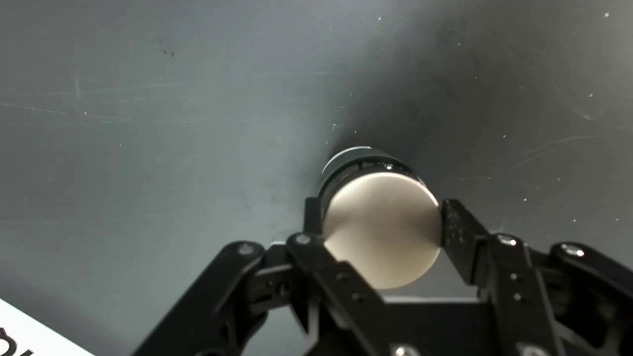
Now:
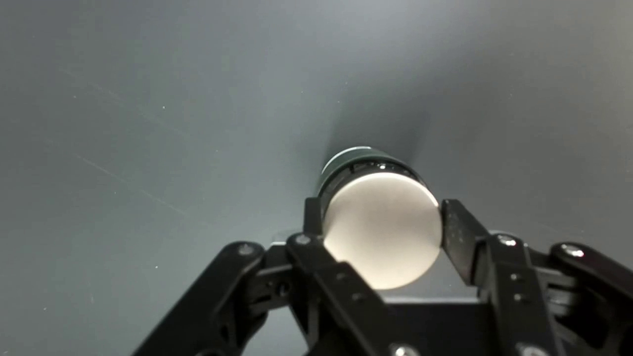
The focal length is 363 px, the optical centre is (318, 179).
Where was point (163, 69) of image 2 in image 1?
out of view
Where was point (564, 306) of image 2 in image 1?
on the gripper
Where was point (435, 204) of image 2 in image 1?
moved
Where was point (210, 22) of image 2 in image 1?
out of view
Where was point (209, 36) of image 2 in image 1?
out of view
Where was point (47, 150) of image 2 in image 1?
out of view
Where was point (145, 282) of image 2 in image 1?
out of view
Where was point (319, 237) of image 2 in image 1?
on the gripper
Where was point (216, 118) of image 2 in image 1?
out of view
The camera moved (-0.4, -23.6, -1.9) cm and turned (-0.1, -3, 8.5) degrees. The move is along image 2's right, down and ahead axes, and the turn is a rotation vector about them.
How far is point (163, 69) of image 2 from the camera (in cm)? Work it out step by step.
In image 1: out of view, so can't triangulate
Depth ~ 27.4 cm
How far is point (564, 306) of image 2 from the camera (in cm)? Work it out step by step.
In image 1: it moves with the camera, so can't triangulate
Depth ~ 11.6 cm
